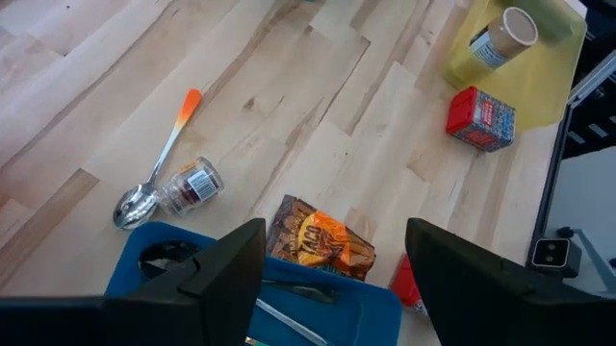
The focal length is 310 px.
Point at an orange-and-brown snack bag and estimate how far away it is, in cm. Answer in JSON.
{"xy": [320, 244], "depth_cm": 34.2}
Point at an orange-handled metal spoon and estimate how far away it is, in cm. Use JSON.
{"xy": [158, 164], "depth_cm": 32.5}
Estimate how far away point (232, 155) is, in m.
0.35
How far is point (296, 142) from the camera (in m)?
0.38
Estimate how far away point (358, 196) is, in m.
0.39
